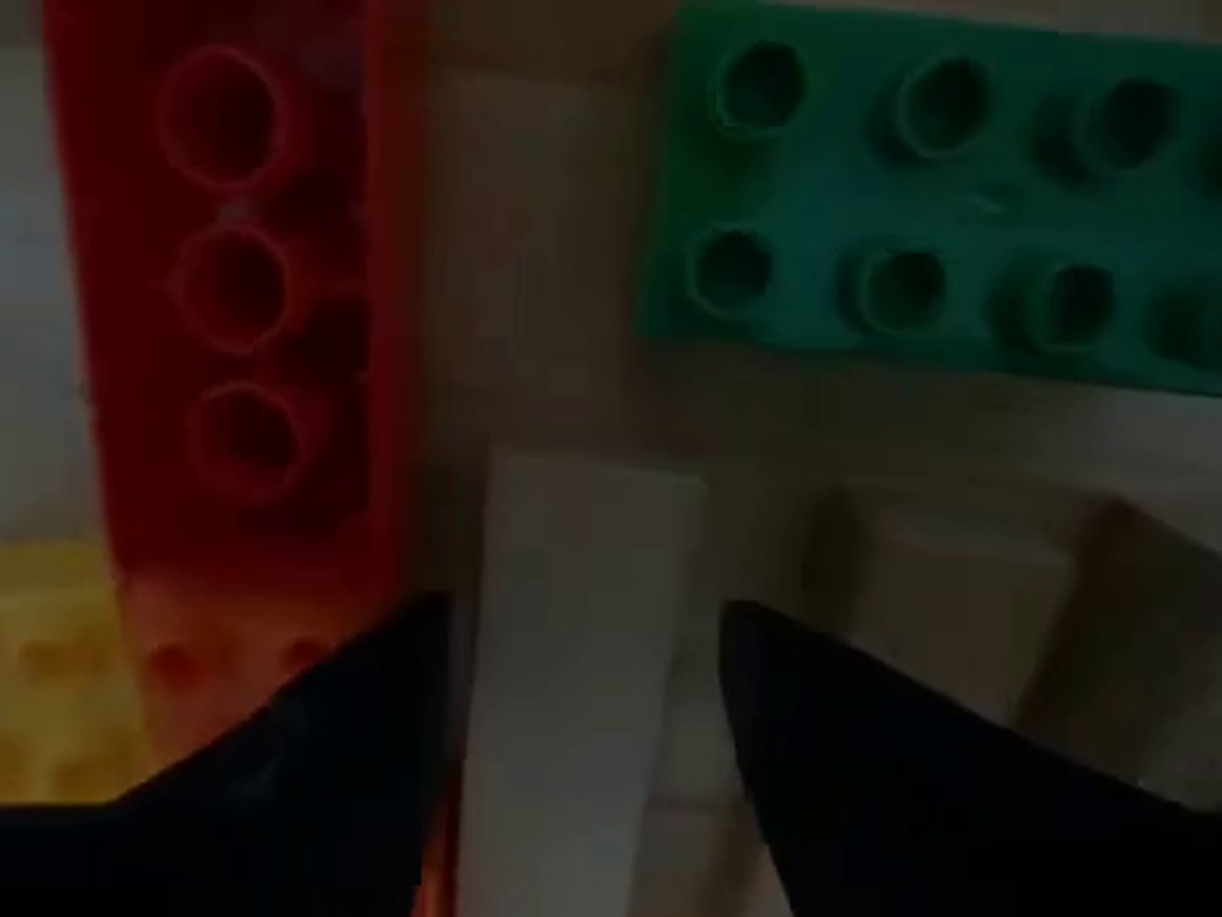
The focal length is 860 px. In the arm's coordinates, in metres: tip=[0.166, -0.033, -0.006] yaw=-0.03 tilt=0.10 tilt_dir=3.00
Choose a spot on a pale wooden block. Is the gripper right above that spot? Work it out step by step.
Pale wooden block: at (575, 657)
Where the gripper would land: (597, 621)
Offset right in the image ≈ -0.003 m
Offset up in the image ≈ -0.005 m
Image right, in the arm's axes = (cos(yaw), sin(yaw)) = (cos(-0.03), sin(-0.03)) = (1.000, -0.030)
Image up, in the arm's axes = (-sin(yaw), cos(yaw)) = (0.030, 1.000)
Move = offset right × image right + offset up × image up = -0.003 × (1.000, -0.030) + (-0.005) × (0.030, 1.000) = (-0.003, -0.005) m
Target = tip + move = (0.166, -0.033) + (-0.003, -0.005) = (0.163, -0.038) m
Distance to move = √((-0.003)² + (-0.005)²) = 0.006 m
Lined up (within 0.02 m)? 0.006 < 0.02, so yes
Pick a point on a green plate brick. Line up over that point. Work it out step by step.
Green plate brick: at (967, 196)
Where the gripper would land: (597, 621)
Offset right in the image ≈ 0.033 m
Offset up in the image ≈ 0.052 m
Image right, in the arm's axes = (cos(yaw), sin(yaw)) = (cos(-0.03), sin(-0.03)) = (1.000, -0.030)
Image up, in the arm's axes = (-sin(yaw), cos(yaw)) = (0.030, 1.000)
Move = offset right × image right + offset up × image up = 0.033 × (1.000, -0.030) + 0.052 × (0.030, 1.000) = (0.035, 0.051) m
Target = tip + move = (0.166, -0.033) + (0.035, 0.051) = (0.201, 0.018) m
Distance to move = √(0.035² + 0.051²) = 0.062 m
Lined up to begin with (within 0.02 m)? 0.062 ≥ 0.02, so no
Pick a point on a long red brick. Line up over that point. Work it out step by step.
Long red brick: at (248, 314)
Where the gripper would land: (597, 621)
Offset right in the image ≈ -0.038 m
Offset up in the image ≈ 0.040 m
Image right, in the arm's axes = (cos(yaw), sin(yaw)) = (cos(-0.03), sin(-0.03)) = (1.000, -0.030)
Image up, in the arm's axes = (-sin(yaw), cos(yaw)) = (0.030, 1.000)
Move = offset right × image right + offset up × image up = -0.038 × (1.000, -0.030) + 0.040 × (0.030, 1.000) = (-0.037, 0.041) m
Target = tip + move = (0.166, -0.033) + (-0.037, 0.041) = (0.129, 0.008) m
Distance to move = √((-0.037)² + 0.041²) = 0.055 m
Lined up to begin with (within 0.02 m)? 0.055 ≥ 0.02, so no
